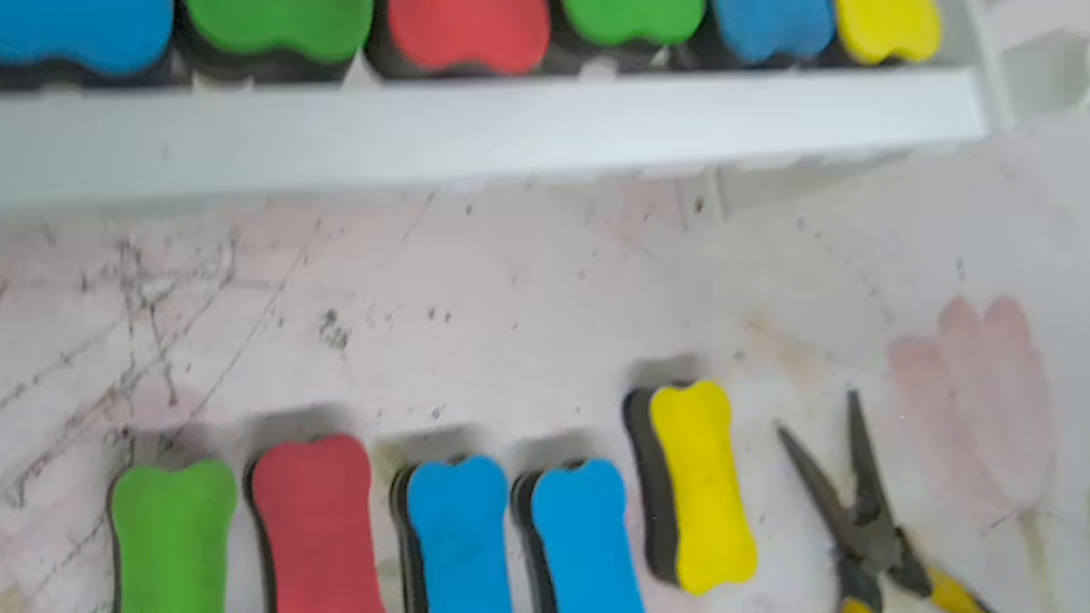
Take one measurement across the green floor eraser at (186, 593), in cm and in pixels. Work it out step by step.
True size ≈ 3.1 cm
Edges: (116, 593), (225, 593)
Size in the image = 225 − 116 = 109 px
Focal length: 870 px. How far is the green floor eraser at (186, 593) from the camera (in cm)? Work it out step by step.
Depth = focal length × true size / size in the image = 870 × 3.1 / 109 = 24.7 cm
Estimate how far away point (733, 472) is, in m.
0.339
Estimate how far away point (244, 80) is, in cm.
17.5
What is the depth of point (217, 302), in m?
0.303
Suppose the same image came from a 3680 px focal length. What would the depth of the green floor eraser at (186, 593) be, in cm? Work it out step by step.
Depth = focal length × true size / size in the image = 3680 × 3.1 / 109 = 104.7 cm
